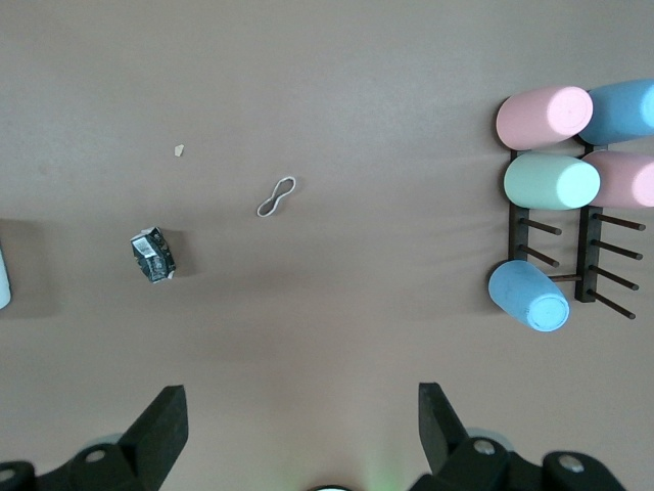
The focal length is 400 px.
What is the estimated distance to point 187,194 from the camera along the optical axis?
23.02 inches

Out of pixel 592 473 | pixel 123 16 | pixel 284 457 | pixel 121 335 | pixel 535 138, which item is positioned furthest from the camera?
pixel 284 457

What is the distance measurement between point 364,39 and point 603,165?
0.35m

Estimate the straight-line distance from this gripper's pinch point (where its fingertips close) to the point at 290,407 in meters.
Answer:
0.55

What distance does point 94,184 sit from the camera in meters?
0.58

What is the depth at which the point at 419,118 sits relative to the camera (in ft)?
1.82

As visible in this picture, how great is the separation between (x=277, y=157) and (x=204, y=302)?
254 millimetres

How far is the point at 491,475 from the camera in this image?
0.306 ft

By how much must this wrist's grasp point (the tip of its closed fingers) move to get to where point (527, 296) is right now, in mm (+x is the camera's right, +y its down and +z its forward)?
(264, 3, 338)

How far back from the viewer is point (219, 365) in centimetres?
64.8

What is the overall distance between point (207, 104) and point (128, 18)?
0.494ft

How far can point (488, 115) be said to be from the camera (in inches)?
21.77

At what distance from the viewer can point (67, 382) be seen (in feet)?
2.16

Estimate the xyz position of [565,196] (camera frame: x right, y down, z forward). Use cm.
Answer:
(27.5, -5.8, 45.6)

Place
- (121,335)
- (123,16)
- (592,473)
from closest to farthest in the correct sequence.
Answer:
(592,473), (123,16), (121,335)

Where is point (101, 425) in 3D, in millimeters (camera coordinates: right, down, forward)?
(-393, 307, 676)

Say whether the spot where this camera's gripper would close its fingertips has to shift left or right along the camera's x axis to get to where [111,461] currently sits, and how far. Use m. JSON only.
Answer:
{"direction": "left", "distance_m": 0.045}

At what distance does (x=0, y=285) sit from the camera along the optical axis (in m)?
0.60

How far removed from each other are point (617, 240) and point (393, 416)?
1.466 ft

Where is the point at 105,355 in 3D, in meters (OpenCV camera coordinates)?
(-0.368, 0.178, 0.646)

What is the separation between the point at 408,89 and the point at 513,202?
0.717 feet

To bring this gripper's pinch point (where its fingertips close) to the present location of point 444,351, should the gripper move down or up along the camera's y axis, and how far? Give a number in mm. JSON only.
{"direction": "down", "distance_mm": 109}

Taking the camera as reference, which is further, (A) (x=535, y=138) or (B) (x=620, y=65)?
(B) (x=620, y=65)

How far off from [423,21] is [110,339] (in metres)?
0.67

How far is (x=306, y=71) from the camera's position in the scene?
543 mm
